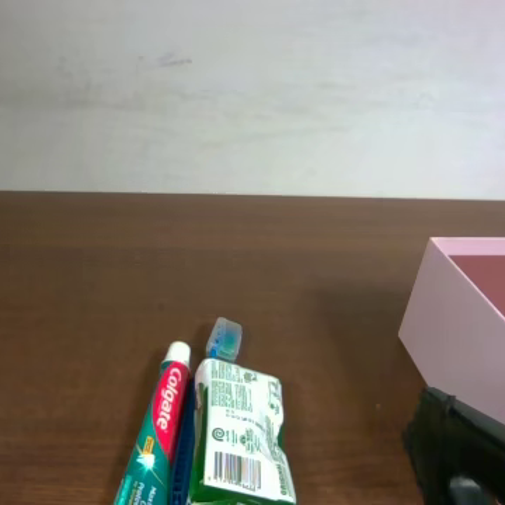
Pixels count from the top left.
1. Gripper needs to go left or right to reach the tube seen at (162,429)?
Left!
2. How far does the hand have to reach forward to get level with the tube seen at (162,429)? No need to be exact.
12 cm forward.
